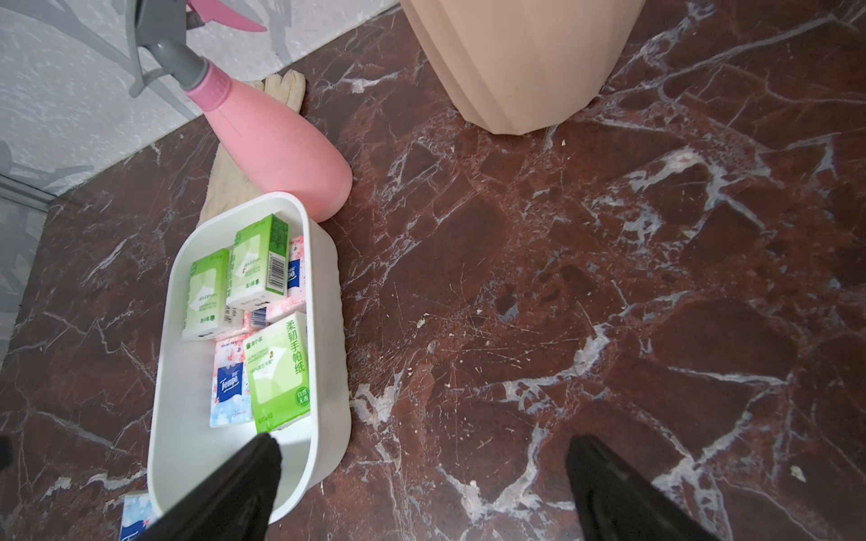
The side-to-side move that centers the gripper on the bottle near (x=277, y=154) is 13.0cm to the left.
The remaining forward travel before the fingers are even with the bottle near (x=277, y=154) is 21.8cm.
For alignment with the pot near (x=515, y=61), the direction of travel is right.
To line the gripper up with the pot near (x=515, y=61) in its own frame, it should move 5.9cm to the right and 11.5cm up.
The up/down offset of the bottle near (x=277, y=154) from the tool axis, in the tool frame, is 5.5cm up.
